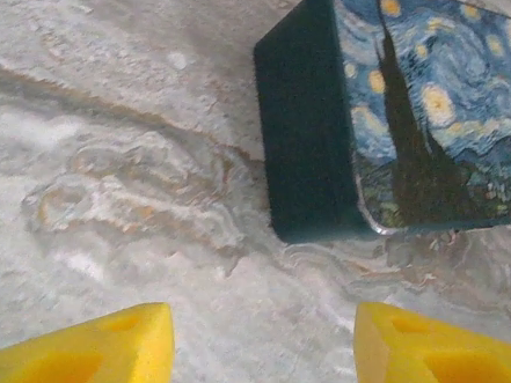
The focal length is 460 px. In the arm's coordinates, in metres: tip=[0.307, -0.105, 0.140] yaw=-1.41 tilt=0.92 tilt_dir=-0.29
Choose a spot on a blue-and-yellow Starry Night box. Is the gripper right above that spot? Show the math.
Blue-and-yellow Starry Night box: pixel (407, 109)
Going straight down, the gripper lands at: (119, 323)
Offset right in the picture ~ 0.106 m
Offset up in the picture ~ 0.095 m
Picture right, in the arm's axes = (cos(yaw), sin(yaw)) = (cos(-1.41), sin(-1.41)) = (0.160, -0.987)
Picture up, in the arm's axes = (-sin(yaw), cos(yaw)) = (0.987, 0.160)
Move = offset right * picture right + offset up * picture up = 0.106 * (0.160, -0.987) + 0.095 * (0.987, 0.160) = (0.111, -0.089) m
New position = tip + move = (0.307, -0.105) + (0.111, -0.089) = (0.418, -0.194) m
Length of the move = sqrt(0.111**2 + (-0.089)**2) = 0.142 m
Lined up (within 0.02 m)? 0.142 >= 0.02, so no
